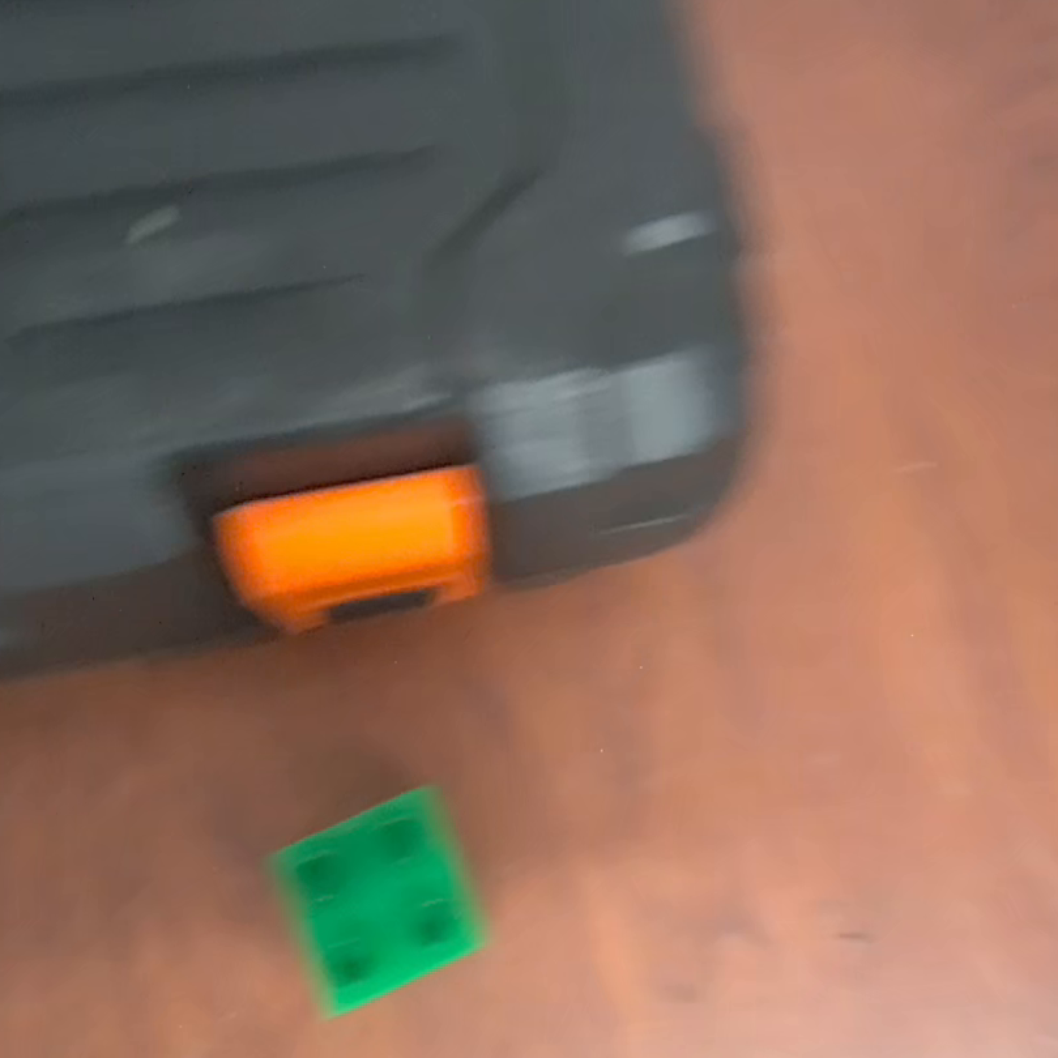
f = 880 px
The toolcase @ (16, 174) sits 126 mm from the camera.
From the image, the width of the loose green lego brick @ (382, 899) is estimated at 34 mm.
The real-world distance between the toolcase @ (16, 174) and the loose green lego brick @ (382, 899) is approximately 127 mm.
